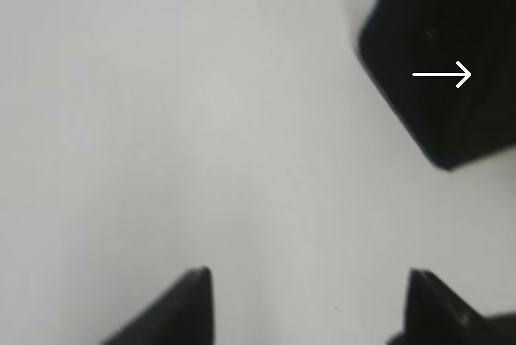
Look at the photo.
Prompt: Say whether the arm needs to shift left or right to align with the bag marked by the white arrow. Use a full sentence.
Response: In this image, the bag marked by the white arrow sits on the gripper's right.

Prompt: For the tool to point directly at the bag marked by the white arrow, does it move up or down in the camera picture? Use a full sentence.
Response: For the fingers to point right at the bag marked by the white arrow, the wrist-cam view says move up.

